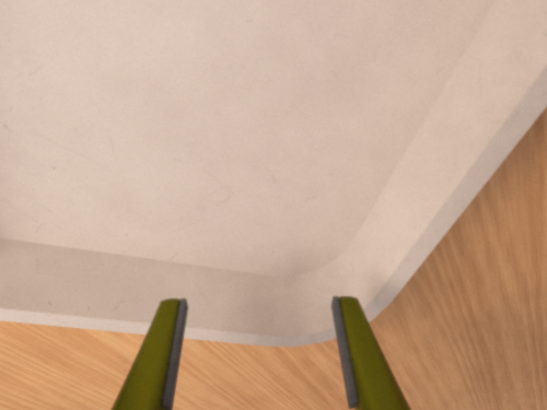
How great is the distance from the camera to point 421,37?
111 millimetres

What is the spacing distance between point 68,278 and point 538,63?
0.158 m

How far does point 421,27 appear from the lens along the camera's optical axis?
109mm

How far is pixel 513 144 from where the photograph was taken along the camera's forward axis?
100 millimetres

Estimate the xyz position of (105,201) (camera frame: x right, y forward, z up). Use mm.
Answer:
(-61, 140, 1)

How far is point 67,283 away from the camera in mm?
141

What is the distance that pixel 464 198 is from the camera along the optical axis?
0.110 m

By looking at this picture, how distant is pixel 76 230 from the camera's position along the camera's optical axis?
14.8 centimetres

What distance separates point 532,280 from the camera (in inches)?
7.63

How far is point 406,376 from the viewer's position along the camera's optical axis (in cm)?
25.2

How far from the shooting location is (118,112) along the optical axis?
0.119m

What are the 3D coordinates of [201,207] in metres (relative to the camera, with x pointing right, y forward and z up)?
(-0.027, 0.145, -0.001)

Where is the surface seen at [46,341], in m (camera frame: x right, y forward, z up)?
(-0.118, 0.199, -0.071)
